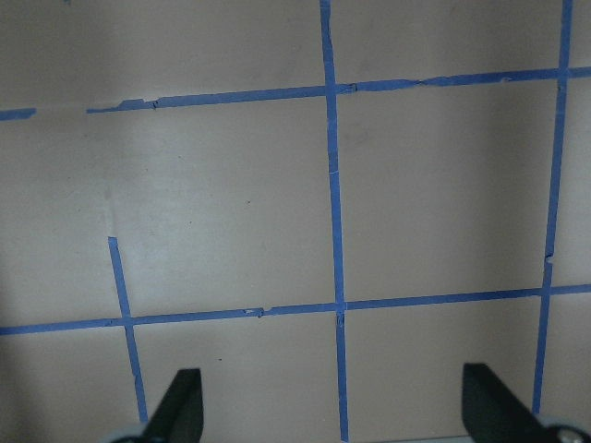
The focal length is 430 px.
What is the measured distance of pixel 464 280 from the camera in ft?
1.612

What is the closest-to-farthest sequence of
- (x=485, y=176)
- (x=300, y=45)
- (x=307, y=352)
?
(x=300, y=45)
(x=485, y=176)
(x=307, y=352)

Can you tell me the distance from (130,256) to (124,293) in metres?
0.046

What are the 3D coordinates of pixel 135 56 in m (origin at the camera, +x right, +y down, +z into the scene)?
(-0.161, -0.164, 0.427)

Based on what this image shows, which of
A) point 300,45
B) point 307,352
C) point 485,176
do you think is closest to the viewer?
point 300,45

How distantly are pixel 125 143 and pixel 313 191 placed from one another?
0.668 feet

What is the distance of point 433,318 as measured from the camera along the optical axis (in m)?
0.503

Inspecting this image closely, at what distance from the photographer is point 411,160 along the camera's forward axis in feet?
1.498

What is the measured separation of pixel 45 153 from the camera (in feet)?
1.474

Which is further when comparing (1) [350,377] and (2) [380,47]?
(1) [350,377]

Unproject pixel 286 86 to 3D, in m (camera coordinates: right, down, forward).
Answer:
(-0.011, -0.137, 0.436)

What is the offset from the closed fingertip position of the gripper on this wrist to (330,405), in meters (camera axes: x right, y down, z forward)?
(0.029, 0.170, 0.370)

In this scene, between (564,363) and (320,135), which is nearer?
(320,135)

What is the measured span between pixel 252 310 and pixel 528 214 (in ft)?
1.074

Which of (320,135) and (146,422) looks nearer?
(320,135)

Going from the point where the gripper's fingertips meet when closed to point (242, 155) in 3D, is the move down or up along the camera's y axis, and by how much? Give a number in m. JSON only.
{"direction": "up", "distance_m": 0.127}

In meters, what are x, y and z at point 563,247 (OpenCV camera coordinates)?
(0.300, 0.030, 0.483)

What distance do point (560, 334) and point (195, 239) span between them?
442mm

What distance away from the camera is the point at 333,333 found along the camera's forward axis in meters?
0.506

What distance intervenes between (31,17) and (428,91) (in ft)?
1.311

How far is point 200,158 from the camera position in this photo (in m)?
0.453

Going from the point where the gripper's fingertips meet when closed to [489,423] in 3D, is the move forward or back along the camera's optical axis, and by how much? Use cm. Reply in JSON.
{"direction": "back", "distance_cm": 3.6}

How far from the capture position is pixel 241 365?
515mm

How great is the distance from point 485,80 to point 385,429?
1.400 ft

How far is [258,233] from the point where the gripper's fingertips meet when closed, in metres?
0.322

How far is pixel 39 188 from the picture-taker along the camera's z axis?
458mm

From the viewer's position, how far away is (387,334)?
50.7cm
